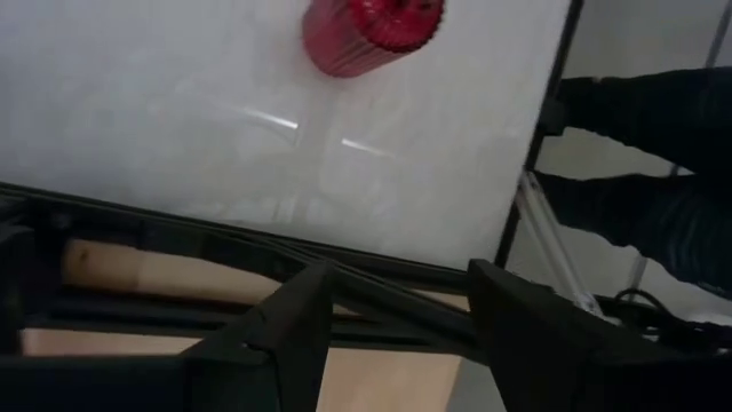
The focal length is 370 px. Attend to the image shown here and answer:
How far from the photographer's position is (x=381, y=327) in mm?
298

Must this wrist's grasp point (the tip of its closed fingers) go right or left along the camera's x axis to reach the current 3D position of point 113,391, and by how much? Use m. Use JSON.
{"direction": "left", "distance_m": 0.035}

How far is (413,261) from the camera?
1.050ft

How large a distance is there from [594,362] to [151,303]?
250 mm

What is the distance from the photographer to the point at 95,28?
8.23 inches

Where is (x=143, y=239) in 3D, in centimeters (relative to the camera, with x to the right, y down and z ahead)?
(-13.5, 1.8, 22.1)

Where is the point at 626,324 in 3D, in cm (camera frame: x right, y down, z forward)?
(29.5, 13.1, 41.9)

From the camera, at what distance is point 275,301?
0.074m

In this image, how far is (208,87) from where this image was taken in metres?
0.237

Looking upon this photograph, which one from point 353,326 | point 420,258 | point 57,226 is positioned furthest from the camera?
point 420,258

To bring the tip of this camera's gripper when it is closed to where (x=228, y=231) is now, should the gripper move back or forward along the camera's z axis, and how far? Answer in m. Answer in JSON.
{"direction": "forward", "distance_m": 0.138}

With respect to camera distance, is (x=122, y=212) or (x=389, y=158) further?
(x=389, y=158)

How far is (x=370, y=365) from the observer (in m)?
0.304

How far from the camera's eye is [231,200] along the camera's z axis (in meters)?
0.256

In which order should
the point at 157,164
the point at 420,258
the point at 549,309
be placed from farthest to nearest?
1. the point at 420,258
2. the point at 157,164
3. the point at 549,309

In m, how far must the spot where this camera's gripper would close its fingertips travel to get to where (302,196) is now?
0.178

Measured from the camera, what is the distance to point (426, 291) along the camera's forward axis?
0.312 metres

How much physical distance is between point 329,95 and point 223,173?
0.093 m

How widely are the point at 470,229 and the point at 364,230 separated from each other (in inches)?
4.20

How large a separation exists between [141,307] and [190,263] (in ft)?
0.125

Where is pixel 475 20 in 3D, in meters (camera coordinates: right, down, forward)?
(0.088, -0.157, 0.304)

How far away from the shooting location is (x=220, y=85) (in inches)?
9.43

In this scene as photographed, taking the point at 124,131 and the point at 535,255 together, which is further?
the point at 535,255

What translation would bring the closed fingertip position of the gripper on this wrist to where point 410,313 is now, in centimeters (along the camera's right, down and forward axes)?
(1.3, 3.7, 9.2)

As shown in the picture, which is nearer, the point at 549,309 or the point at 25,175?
the point at 549,309

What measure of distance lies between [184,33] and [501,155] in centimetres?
26.9

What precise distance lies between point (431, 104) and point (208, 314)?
0.229 m
